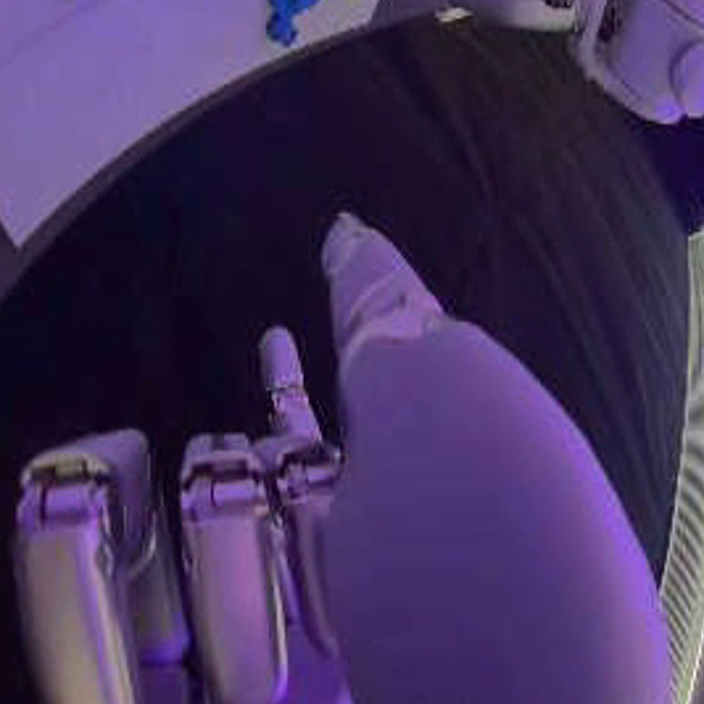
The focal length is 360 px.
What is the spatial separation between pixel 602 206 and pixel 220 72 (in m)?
1.587

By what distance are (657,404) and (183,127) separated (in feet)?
5.637

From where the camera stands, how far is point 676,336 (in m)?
1.393

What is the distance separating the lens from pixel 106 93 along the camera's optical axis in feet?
0.555

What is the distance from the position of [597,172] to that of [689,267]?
129.3cm

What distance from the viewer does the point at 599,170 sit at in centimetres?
134.7

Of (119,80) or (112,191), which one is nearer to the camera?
(119,80)

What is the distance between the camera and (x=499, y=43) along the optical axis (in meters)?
1.225

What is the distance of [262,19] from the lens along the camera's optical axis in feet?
0.777

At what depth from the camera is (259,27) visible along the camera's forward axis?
0.795ft

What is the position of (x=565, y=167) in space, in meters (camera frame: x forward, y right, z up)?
(1.188, 0.822, 0.607)

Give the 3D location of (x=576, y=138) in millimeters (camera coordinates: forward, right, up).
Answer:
(1312, 980, 801)

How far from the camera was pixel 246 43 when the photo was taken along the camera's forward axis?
24.6cm

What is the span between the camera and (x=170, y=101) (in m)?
0.226

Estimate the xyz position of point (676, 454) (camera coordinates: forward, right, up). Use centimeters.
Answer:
(116.9, 147.9, -33.8)

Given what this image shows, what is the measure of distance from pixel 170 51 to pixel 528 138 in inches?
50.03

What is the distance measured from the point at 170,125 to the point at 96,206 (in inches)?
3.00

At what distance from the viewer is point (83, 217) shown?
0.228m

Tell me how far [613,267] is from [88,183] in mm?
1572
